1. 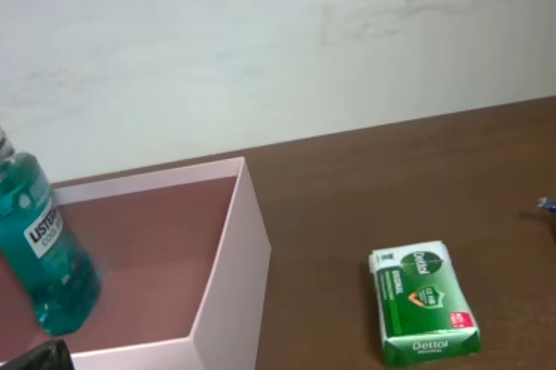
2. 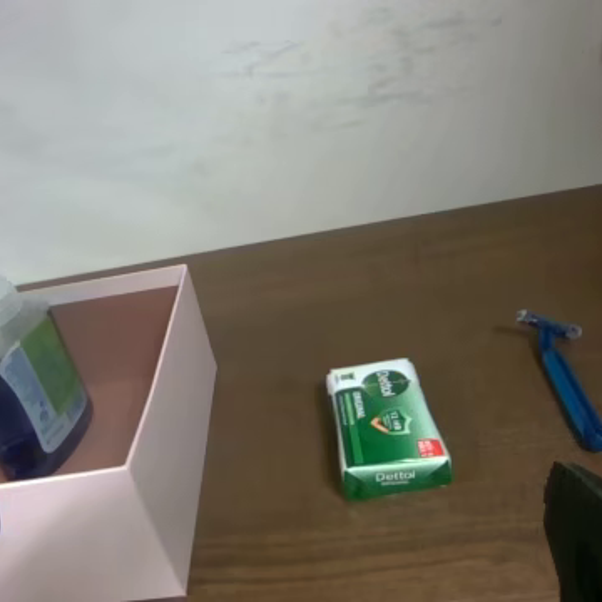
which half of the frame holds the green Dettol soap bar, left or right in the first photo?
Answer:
Right
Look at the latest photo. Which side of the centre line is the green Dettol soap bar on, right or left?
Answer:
Right
